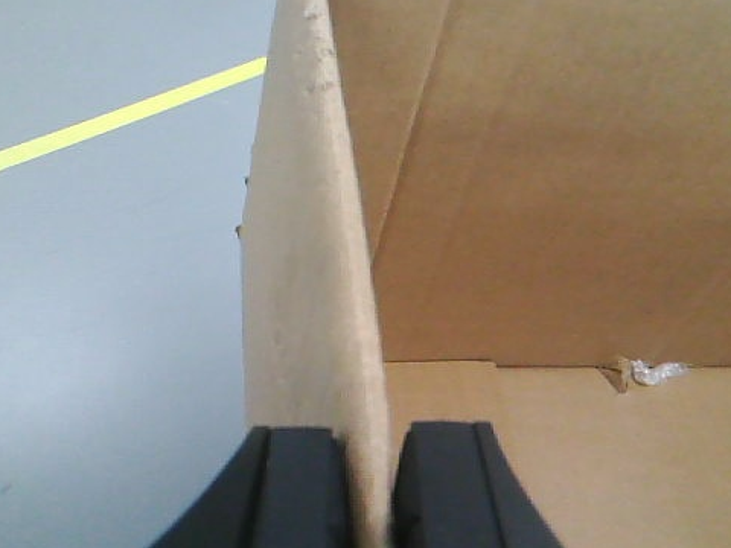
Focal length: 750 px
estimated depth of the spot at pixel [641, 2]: 24.6 cm.
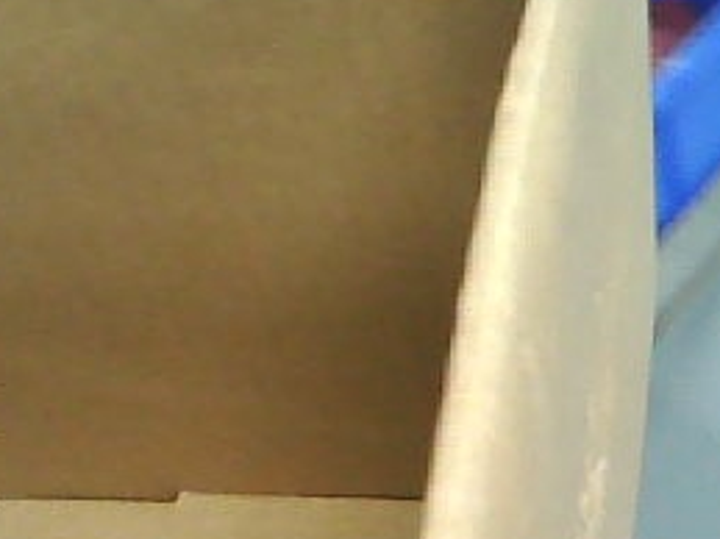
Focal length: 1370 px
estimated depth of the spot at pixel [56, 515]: 37.5 cm.
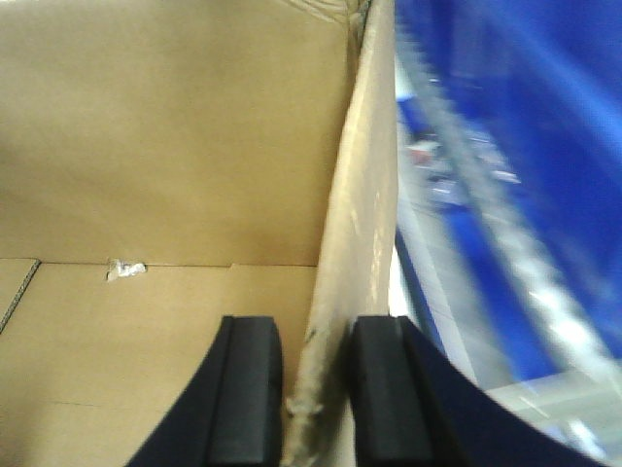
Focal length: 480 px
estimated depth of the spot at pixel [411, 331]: 10.2 cm.
